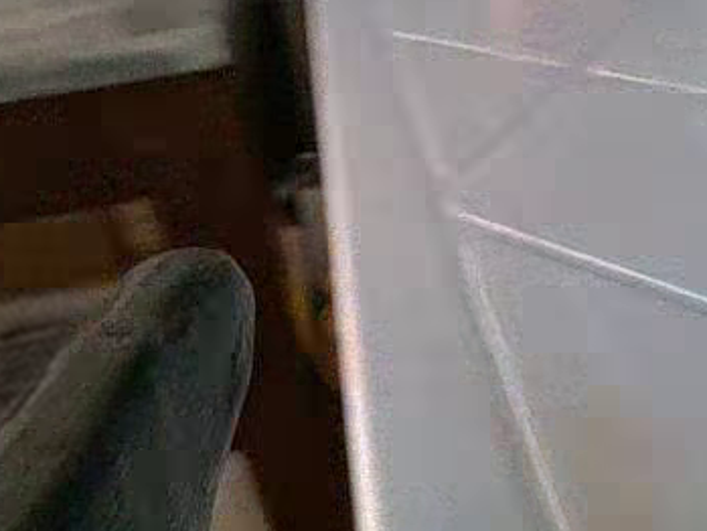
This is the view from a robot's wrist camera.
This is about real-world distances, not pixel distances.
(1) How far apart, point to point, are point <683, 311> and point <572, 35>?
Solution: 18.3 centimeters
(2) Point <554, 45> is how far from point <614, 501>?
Solution: 22.4 centimeters
(3) How far is point <701, 189> from me, looking through this camera?
Solution: 20.7 centimeters
(4) Of the two, point <683, 311> and point <572, 35>, which one is farther back?
Solution: Point <572, 35>
(5) Point <614, 501> and point <470, 367>: which one is nearer to the camera?
Solution: Point <614, 501>
(6) Which is closer to the camera if you compare point <554, 45> and point <507, 112>?
Solution: Point <507, 112>
(7) What distance separates point <470, 367> from point <507, 112>?
Solution: 12.7 centimeters
